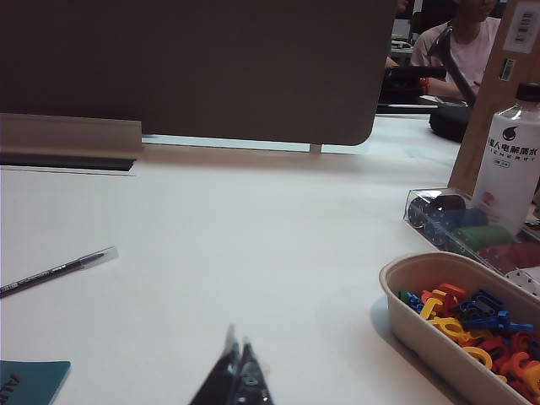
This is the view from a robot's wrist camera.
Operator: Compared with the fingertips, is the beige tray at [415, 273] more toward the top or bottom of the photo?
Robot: top
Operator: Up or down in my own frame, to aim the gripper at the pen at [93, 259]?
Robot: down
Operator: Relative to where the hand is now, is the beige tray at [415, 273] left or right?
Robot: right
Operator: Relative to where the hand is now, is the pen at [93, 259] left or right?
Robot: left
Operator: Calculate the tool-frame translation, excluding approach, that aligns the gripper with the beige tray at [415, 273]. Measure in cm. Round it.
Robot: right by 14, down by 16
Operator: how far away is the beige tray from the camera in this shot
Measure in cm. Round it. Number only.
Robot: 36
